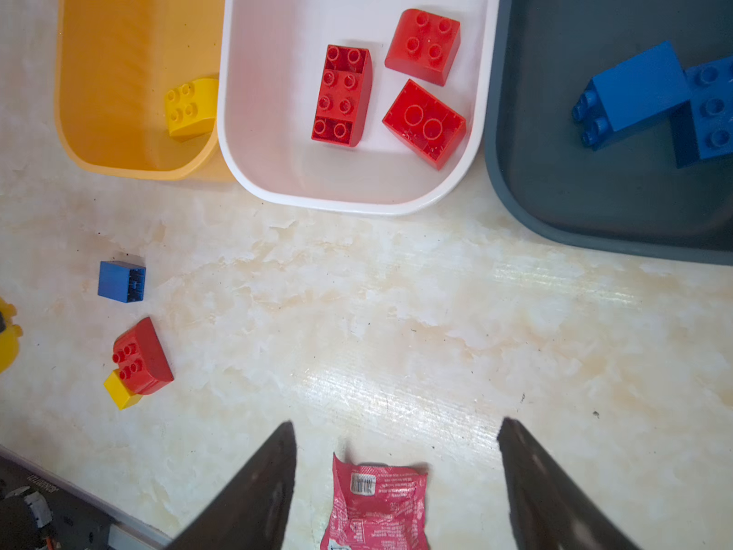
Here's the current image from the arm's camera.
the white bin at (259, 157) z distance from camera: 219 mm.
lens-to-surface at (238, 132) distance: 208 mm.
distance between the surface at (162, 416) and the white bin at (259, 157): 265 mm.
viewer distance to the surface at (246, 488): 72 mm.
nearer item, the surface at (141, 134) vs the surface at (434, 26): The surface at (434, 26).
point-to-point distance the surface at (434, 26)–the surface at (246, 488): 243 mm.
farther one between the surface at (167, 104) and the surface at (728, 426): The surface at (167, 104).
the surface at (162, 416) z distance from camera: 330 mm.
